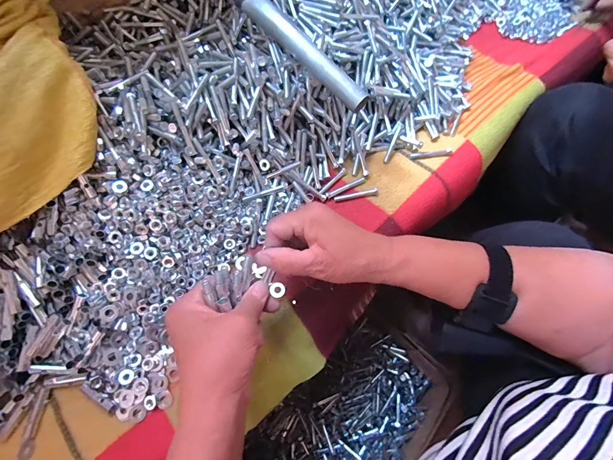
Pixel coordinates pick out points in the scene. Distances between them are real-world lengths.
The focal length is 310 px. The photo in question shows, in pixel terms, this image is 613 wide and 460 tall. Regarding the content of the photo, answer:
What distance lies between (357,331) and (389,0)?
597 mm

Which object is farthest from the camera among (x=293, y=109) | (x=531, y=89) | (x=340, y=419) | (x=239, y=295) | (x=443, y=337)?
(x=340, y=419)

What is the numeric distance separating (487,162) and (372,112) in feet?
0.62

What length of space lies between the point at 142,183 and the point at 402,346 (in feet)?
1.84

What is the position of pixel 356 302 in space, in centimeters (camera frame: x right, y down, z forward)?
(6.4, 9.2, 40.1)

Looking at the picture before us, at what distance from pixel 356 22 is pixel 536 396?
476mm

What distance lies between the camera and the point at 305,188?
404mm

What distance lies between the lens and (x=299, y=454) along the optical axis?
0.58 meters

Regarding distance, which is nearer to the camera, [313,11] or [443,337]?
[443,337]

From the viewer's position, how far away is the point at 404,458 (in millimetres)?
559

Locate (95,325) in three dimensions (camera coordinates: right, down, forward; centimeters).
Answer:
(-22.1, 10.0, 32.9)

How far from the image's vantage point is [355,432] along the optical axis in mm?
559

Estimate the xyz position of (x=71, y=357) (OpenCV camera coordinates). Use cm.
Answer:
(-23.7, 12.9, 31.7)

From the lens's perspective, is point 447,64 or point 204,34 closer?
point 204,34

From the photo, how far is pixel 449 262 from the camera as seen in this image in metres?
0.28

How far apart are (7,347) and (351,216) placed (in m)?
0.40

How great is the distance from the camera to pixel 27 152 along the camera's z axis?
0.932 ft

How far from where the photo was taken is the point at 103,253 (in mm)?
344

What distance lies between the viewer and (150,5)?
1.401ft

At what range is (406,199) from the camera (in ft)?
1.34

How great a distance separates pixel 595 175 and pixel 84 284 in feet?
2.26

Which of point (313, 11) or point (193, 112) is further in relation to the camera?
point (313, 11)

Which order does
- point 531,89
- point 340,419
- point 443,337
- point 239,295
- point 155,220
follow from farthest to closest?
point 340,419, point 531,89, point 155,220, point 443,337, point 239,295
